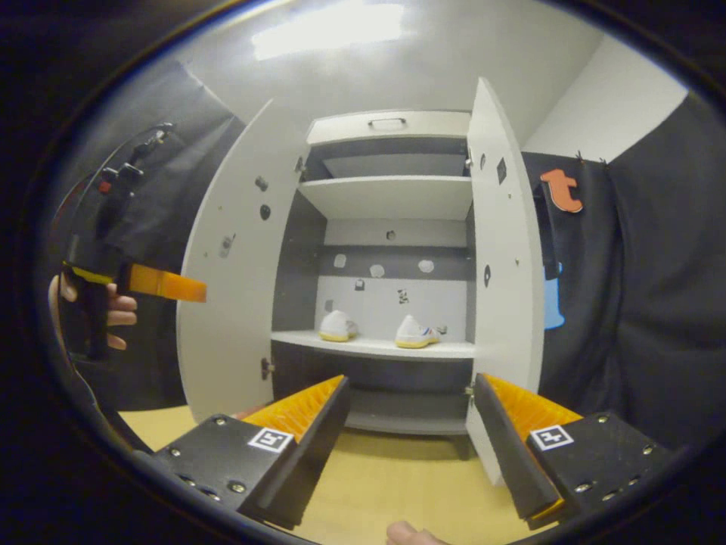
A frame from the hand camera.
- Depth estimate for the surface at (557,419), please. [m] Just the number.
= 0.060
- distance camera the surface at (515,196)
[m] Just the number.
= 0.230
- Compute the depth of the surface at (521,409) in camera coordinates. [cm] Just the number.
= 8.0
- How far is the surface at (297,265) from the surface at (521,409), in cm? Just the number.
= 67.0
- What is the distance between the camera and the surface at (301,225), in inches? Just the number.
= 27.2
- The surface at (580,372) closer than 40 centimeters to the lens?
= no
